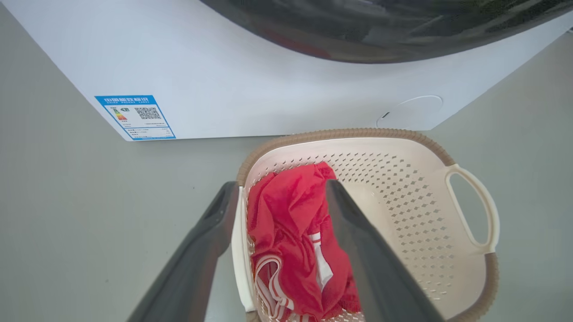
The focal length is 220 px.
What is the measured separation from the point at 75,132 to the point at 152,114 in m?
0.204

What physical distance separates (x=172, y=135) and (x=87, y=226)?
194mm

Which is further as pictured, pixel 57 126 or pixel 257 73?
pixel 57 126

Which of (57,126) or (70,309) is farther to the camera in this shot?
(57,126)

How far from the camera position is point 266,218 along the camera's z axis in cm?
28.8

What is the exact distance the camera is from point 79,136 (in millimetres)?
389

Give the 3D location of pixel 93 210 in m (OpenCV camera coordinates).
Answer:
(-0.310, 0.065, 0.347)

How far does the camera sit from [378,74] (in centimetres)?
31.2

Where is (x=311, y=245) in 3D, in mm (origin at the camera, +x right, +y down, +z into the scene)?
(37, 105, 306)

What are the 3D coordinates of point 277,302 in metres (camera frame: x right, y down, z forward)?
(-0.009, 0.162, 0.267)

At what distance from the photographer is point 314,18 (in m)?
0.197

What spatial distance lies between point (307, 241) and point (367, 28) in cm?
26.0

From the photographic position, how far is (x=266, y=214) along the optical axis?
0.290m

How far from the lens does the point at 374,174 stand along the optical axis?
1.283ft

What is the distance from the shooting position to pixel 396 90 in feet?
1.143

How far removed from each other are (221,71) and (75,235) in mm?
337

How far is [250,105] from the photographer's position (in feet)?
1.124

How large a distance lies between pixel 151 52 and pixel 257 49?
11.2 centimetres

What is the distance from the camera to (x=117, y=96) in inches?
10.79

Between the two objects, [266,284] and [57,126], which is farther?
[57,126]

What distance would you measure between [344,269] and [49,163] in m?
0.511
